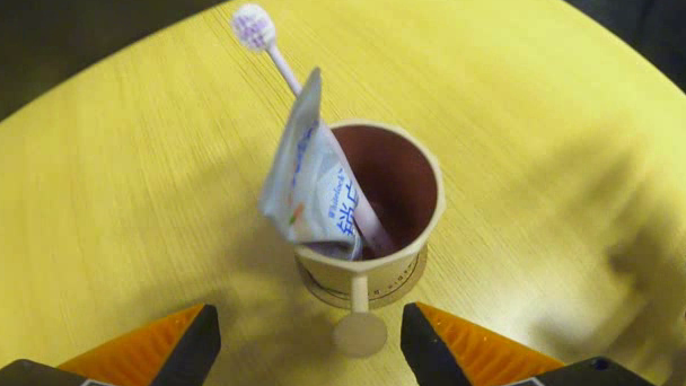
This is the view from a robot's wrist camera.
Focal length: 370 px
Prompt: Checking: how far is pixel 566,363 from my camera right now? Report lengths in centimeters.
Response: 20.1

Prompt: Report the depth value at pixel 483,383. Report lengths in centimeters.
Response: 8.8

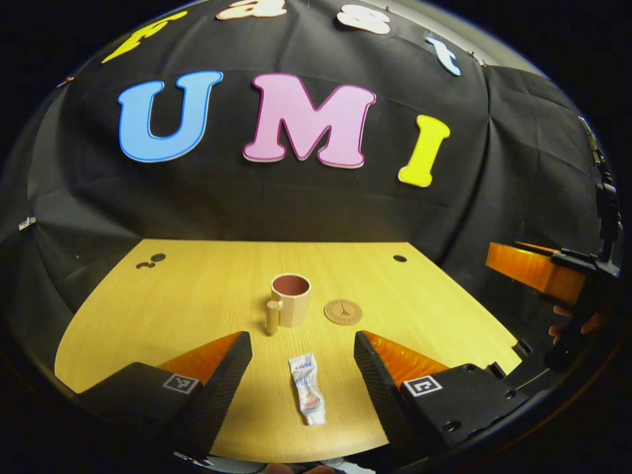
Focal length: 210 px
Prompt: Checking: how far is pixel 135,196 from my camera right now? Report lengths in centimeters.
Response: 48.4

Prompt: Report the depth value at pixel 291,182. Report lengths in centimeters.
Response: 61.2

